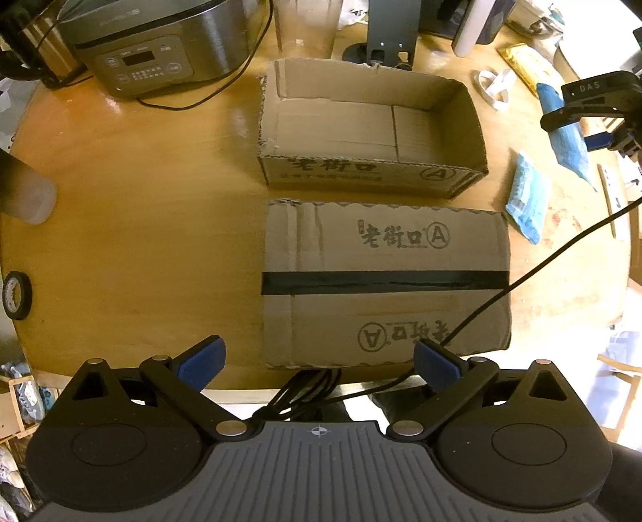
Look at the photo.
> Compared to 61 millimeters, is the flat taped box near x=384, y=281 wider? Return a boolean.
True
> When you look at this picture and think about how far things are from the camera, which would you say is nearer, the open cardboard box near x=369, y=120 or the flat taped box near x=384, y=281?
The flat taped box.
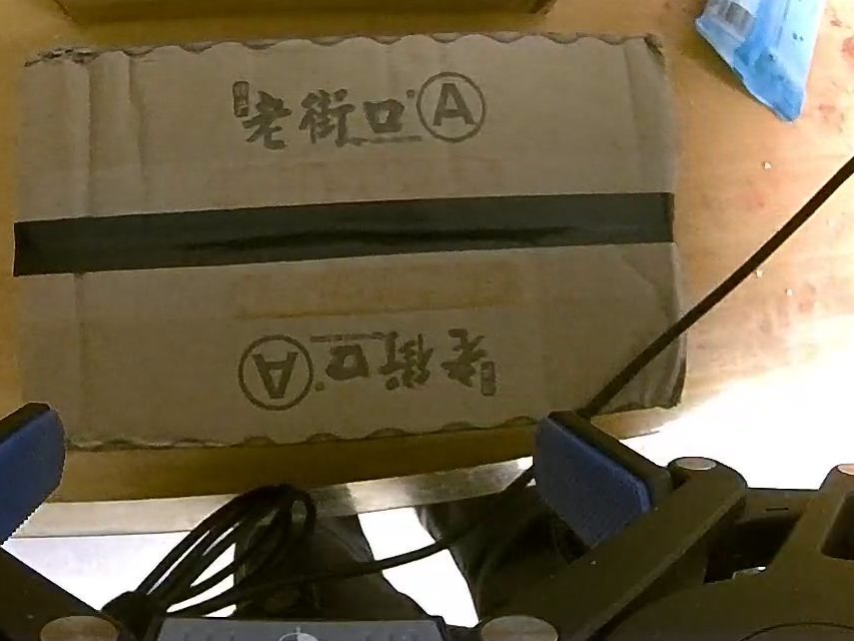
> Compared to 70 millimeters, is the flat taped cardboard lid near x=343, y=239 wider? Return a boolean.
True
